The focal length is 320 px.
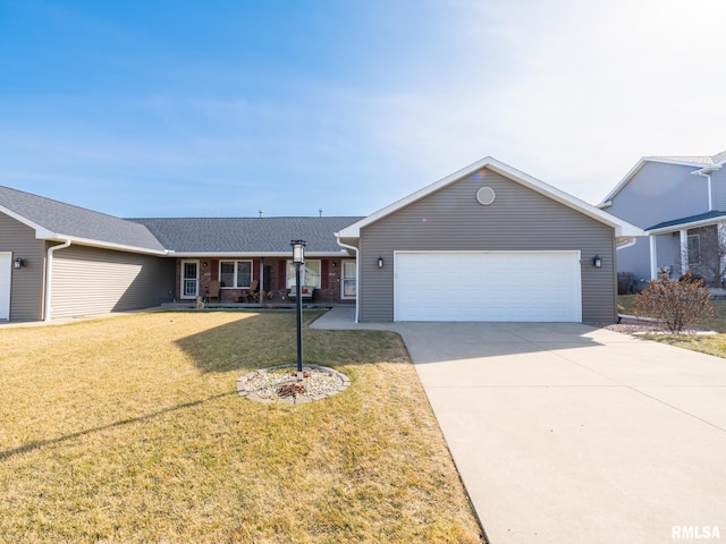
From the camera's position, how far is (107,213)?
1513cm

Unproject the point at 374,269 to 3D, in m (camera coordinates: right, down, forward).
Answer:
(0.36, -0.09, 9.57)

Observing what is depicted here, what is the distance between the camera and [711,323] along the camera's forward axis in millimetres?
9164

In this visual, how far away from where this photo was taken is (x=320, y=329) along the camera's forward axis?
823cm

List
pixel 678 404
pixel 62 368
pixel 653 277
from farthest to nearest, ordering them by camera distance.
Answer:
pixel 653 277 → pixel 62 368 → pixel 678 404

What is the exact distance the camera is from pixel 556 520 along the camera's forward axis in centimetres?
192

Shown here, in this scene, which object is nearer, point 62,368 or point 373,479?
point 373,479

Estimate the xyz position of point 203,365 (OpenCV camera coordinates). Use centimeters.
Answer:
(-252, 148, 503)

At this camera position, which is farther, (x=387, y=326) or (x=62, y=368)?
(x=387, y=326)

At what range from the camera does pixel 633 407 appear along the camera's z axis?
11.5ft

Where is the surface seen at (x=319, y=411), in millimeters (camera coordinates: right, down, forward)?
(-461, 1480, 3361)

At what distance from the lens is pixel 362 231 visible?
9.62 m

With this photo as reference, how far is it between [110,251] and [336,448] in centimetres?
1359

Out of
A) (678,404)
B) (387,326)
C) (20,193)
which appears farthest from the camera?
(20,193)

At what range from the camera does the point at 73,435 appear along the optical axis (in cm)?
291

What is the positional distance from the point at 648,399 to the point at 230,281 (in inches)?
611

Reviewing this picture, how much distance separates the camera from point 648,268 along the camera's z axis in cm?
1753

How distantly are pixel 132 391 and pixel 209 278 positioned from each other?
12640 mm

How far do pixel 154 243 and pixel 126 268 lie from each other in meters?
2.07

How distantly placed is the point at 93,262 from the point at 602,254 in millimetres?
16905

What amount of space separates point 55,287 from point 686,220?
25622mm

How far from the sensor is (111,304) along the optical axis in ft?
40.4

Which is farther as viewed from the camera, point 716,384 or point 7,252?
point 7,252
